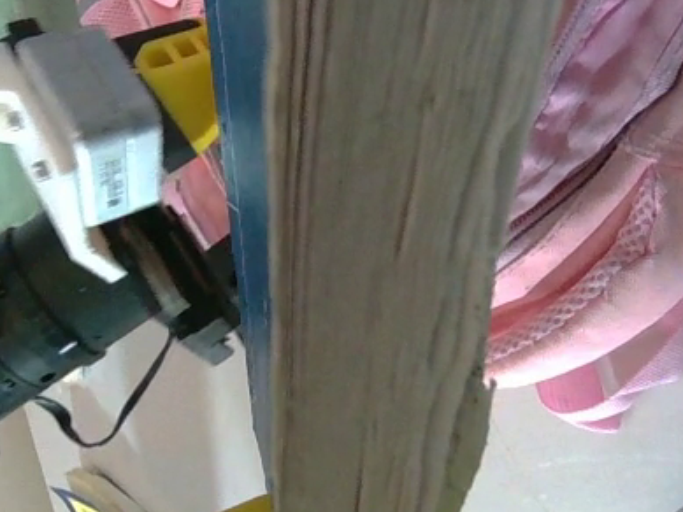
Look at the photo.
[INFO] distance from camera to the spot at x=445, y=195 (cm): 5.1
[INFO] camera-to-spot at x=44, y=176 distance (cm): 19.1
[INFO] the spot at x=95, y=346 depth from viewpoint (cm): 25.1
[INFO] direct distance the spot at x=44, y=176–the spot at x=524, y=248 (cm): 14.8
